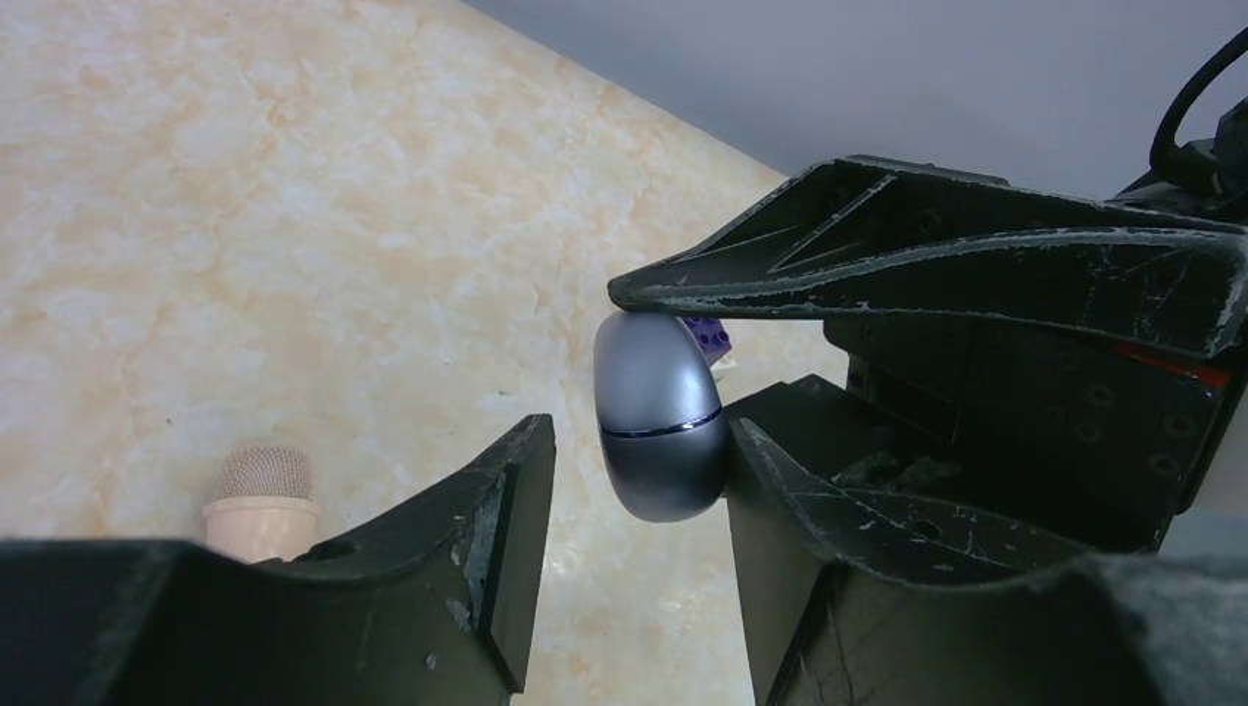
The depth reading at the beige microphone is 0.29 metres.
